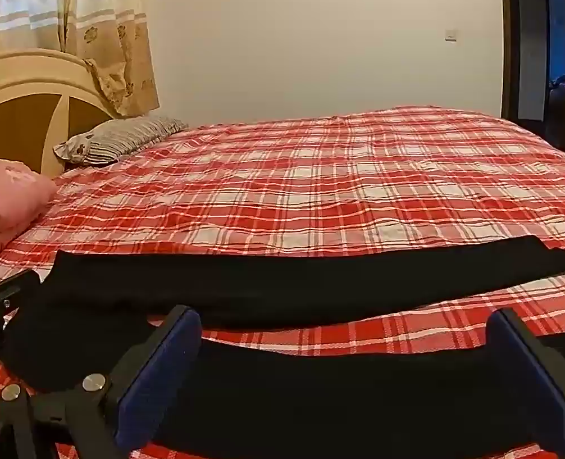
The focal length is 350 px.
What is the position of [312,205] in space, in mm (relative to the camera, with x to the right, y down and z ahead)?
(61, -48, 700)

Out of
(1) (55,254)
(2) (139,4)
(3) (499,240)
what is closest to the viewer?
(3) (499,240)

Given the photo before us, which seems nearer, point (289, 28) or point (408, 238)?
point (408, 238)

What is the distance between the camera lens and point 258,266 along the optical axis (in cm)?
53.0

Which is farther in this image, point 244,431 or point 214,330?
point 214,330

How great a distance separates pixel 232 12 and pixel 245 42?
247 mm

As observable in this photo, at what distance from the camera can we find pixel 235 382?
1.088 ft

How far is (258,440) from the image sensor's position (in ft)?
0.881

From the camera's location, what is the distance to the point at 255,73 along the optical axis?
2.250 meters

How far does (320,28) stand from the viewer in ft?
6.754

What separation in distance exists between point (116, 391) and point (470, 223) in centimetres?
60.3

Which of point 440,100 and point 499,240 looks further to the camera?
point 440,100

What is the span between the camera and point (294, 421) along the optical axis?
0.278 meters

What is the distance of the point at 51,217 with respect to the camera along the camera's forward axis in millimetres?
810

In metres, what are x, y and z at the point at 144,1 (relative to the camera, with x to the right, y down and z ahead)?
(-0.929, -1.369, 1.695)

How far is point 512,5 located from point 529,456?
4.401 m

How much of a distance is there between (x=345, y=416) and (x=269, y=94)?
232.7 cm

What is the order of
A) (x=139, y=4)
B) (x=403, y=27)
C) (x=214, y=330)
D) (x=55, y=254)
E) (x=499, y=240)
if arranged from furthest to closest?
(x=403, y=27) > (x=139, y=4) > (x=55, y=254) > (x=499, y=240) > (x=214, y=330)

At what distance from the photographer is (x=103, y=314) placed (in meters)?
0.437

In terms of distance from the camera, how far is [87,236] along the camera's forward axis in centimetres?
69.2

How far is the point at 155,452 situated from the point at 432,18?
2.612 meters

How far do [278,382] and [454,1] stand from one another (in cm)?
258.8

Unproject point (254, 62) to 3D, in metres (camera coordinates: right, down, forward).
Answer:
(-0.231, -1.153, 2.215)
